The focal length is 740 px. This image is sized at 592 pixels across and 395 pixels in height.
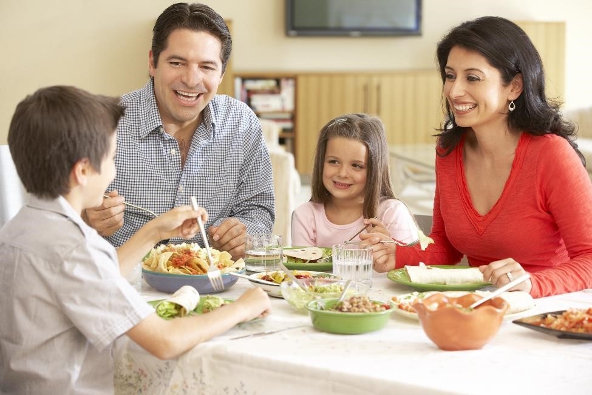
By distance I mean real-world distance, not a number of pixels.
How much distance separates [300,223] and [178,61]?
0.66m

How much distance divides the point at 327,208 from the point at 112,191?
0.77 meters

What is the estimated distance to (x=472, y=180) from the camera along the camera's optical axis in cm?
205

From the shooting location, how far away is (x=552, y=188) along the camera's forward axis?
1844 millimetres

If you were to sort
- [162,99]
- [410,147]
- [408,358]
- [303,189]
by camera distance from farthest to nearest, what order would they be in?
1. [303,189]
2. [410,147]
3. [162,99]
4. [408,358]

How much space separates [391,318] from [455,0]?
7.81 m

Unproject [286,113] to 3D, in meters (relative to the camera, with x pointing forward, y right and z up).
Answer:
(8.58, -0.11, 0.97)

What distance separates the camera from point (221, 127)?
2.39 metres

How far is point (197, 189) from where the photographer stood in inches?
91.7

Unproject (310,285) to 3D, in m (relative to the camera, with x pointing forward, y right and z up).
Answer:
(1.55, 0.03, -0.18)

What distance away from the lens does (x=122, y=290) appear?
1257mm

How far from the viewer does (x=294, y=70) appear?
8625mm

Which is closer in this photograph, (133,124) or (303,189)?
(133,124)

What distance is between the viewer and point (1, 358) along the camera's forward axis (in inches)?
53.6

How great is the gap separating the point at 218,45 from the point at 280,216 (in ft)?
5.41

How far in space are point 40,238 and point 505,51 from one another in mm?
1253

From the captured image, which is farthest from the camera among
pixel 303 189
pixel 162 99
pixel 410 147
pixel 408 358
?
pixel 303 189

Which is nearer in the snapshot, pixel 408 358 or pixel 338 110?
pixel 408 358

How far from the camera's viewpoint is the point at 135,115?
2303 millimetres

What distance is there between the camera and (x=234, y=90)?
8.38 metres

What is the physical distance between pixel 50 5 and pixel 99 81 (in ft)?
3.55

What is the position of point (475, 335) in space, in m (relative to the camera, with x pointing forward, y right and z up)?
(1.24, 0.30, -0.23)
